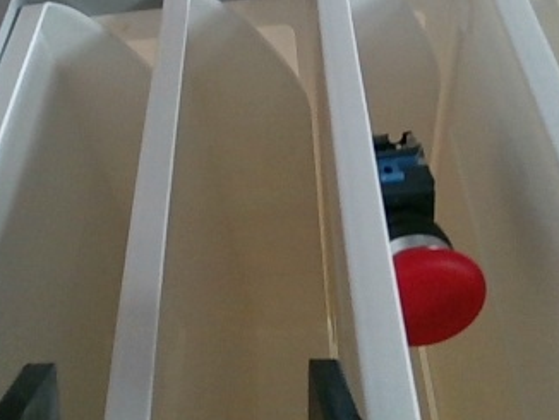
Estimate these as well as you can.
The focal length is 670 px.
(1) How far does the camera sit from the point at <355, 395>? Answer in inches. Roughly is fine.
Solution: about 7 inches
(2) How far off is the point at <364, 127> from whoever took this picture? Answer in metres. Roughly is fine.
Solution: about 0.21 metres
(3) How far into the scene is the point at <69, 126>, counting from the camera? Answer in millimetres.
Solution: about 310 millimetres
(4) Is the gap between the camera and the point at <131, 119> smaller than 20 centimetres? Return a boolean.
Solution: false
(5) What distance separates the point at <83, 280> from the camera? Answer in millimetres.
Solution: about 316 millimetres
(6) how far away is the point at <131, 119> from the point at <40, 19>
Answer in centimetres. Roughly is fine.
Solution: about 7 centimetres
